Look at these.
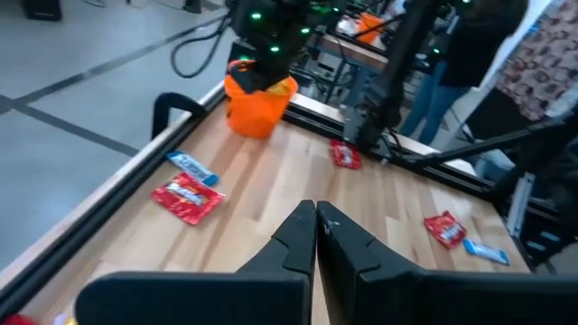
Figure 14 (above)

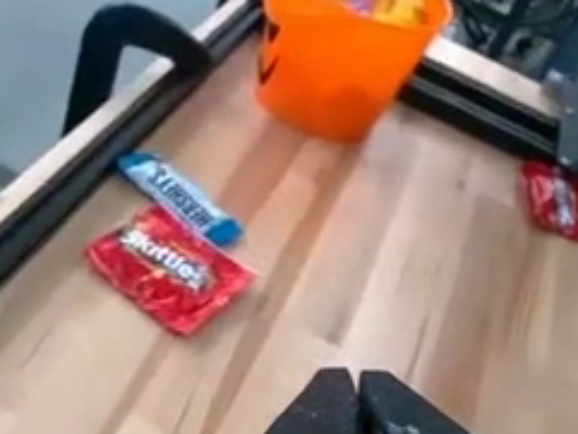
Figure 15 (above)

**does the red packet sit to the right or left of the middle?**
Left

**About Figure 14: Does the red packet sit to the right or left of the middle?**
Left

